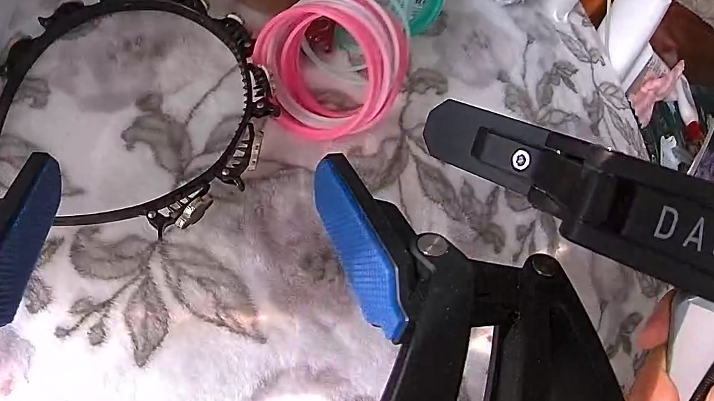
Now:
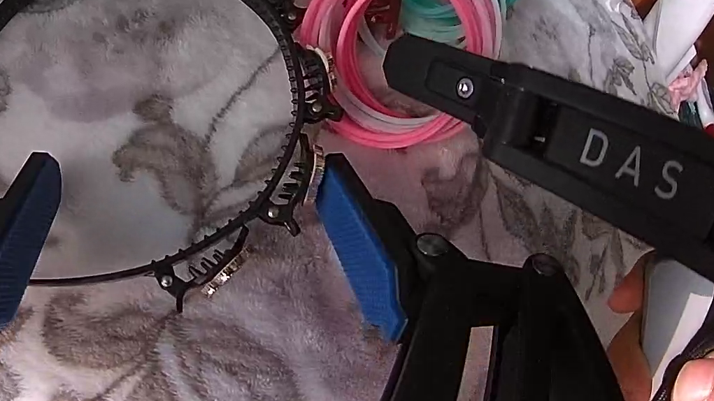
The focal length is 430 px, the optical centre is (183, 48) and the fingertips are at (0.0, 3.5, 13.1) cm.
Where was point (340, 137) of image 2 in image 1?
[282, 127]
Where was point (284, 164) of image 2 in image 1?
[235, 142]
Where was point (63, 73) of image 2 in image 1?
[86, 80]
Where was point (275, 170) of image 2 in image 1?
[228, 146]
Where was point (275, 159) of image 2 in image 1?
[230, 138]
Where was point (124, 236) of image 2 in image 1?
[127, 187]
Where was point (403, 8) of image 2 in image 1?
[337, 30]
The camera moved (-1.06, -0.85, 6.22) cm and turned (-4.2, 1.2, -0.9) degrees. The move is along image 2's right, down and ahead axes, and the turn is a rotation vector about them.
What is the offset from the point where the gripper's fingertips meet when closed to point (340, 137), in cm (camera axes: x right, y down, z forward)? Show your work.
Match in image 1: (282, 127)
Lens distortion: too large to triangulate
Estimated depth ≈ 13.4 cm
Right of the camera ≈ 5.2 cm
Down from the camera ≈ 3.0 cm
Offset = (right, down, depth) − fingertips = (5.2, 3.0, 13.4) − (0.0, 3.5, 13.1) = (5.2, -0.5, 0.3) cm
Between the fingers? no
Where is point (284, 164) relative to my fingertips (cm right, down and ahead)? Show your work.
Match in image 1: (235, 142)
Lens distortion: small
With the camera's turn undone = (235, 142) rotated by (4.2, -1.2, 0.9) degrees = (224, 110)
Parallax in x = 224 − 284 = -60 px
Pixels from centre = 224 − 183 = 41 px
Depth = (focal length × move right − pixels from centre × move ahead) ÷ parallax = (430 × (-1.06) − 41 × 6.22) ÷ (-60) = (-455.8 − 255.02) ÷ (-60) = -710.82 ÷ (-60) = 11.8 cm
Right of the camera ≈ 2.9 cm
Down from the camera ≈ 3.3 cm
Offset = (right, down, depth) − fingertips = (2.9, 3.3, 11.8) − (0.0, 3.5, 13.1) = (2.9, -0.2, -1.3) cm
Between the fingers? maybe
